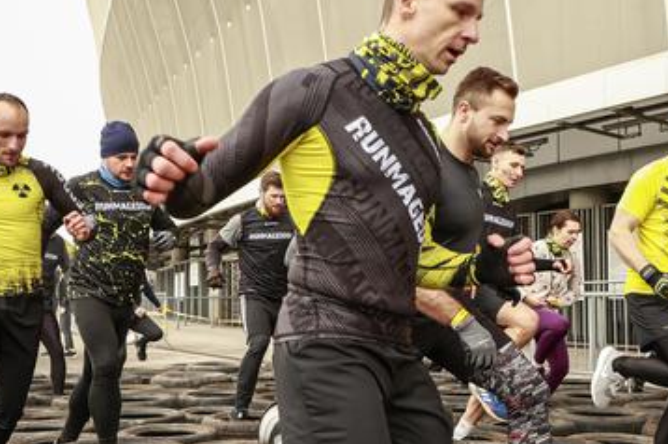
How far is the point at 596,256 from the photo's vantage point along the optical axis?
669 inches

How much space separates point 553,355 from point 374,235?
5.05m

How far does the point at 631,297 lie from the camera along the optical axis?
4.72m

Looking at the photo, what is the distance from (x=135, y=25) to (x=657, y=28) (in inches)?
1054

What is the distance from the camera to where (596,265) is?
17138mm

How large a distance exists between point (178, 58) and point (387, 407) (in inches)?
1230

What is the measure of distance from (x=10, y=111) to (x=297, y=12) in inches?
728

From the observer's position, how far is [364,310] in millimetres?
2072

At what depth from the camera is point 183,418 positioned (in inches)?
277

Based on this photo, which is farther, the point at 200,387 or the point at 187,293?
the point at 187,293

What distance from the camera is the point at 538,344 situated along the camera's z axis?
6540 millimetres

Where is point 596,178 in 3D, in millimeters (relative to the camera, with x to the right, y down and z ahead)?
(4993, -829, 15550)

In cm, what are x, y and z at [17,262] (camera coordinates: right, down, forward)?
(-172, 22, 449)

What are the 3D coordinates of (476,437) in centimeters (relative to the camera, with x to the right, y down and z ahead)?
(101, 152, 571)

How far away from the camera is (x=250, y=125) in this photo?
206cm

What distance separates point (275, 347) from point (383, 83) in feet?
2.47

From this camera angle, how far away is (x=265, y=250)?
6868mm

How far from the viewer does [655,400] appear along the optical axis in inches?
308

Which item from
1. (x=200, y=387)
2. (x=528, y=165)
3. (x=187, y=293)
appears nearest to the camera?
(x=200, y=387)

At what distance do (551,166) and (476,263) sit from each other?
13176mm

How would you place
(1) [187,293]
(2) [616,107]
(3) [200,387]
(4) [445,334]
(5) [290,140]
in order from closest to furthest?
(5) [290,140], (4) [445,334], (3) [200,387], (2) [616,107], (1) [187,293]

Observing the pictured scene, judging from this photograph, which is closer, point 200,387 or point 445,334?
point 445,334

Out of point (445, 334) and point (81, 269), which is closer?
point (445, 334)
